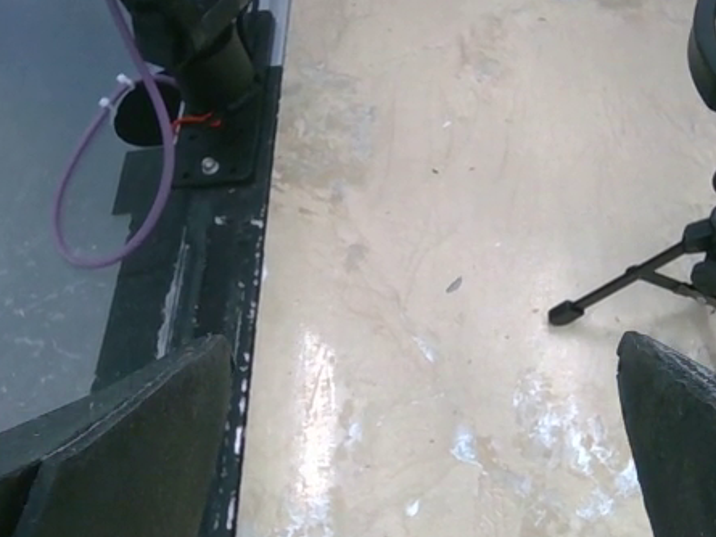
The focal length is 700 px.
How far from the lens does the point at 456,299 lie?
47.2 cm

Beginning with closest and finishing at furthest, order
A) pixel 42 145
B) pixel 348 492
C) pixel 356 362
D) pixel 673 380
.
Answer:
pixel 673 380
pixel 348 492
pixel 356 362
pixel 42 145

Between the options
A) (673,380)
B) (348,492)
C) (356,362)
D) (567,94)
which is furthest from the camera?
(567,94)

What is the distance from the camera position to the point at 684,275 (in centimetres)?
43.6

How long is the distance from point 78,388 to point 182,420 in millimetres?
413

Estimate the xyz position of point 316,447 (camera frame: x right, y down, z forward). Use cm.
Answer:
(-2.5, 11.2, 44.3)

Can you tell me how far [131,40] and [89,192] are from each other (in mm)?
128

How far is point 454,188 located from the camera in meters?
0.52

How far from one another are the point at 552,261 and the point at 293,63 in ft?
1.01

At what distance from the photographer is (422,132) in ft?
1.82

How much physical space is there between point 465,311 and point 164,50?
29.2 cm

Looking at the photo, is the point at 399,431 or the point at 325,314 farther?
the point at 325,314

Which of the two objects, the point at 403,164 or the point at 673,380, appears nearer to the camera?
the point at 673,380

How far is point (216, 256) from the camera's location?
1.755ft

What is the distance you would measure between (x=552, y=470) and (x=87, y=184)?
434 millimetres

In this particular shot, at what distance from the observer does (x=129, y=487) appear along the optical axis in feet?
0.33

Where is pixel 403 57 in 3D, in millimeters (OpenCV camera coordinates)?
(40, -184, 604)

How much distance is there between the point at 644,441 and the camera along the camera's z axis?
0.13m

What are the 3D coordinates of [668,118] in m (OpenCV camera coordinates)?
(0.234, -0.113, 0.504)

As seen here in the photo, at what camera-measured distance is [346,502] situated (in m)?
0.42

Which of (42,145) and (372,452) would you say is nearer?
(372,452)

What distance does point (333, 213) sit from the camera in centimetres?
53.4

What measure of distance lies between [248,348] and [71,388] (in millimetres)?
125
